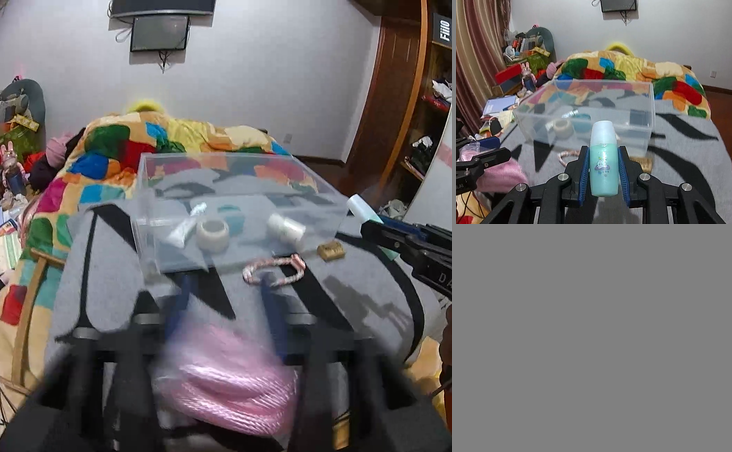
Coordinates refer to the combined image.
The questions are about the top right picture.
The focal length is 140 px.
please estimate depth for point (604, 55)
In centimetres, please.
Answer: Around 84.4 centimetres.
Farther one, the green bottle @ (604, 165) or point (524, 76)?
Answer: Point (524, 76) lies farther out.
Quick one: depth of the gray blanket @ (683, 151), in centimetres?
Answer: 20.1 centimetres, roughly.
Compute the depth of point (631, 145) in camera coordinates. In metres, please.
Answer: Roughly 0.195 metres from the viewpoint.
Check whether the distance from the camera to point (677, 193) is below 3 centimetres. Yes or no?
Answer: No.
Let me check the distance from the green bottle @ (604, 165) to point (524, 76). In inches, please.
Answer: About 49.8 inches.
